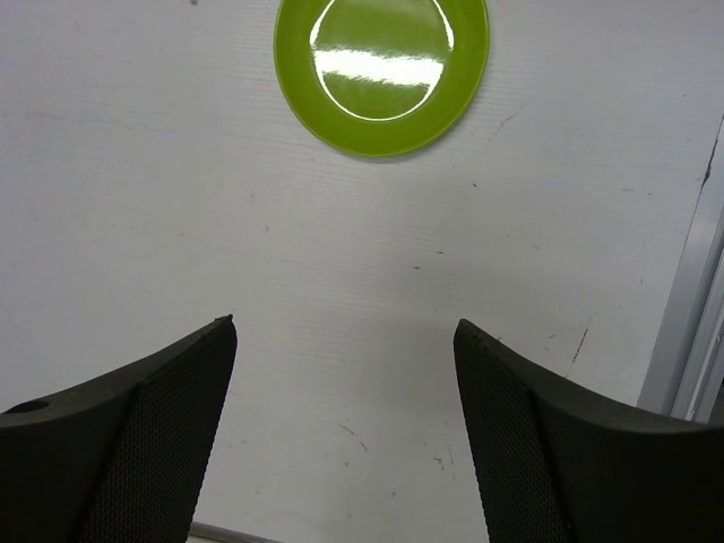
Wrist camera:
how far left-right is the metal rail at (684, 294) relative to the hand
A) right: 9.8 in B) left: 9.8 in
A
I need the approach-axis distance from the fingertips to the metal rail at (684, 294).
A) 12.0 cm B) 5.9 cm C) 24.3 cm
A
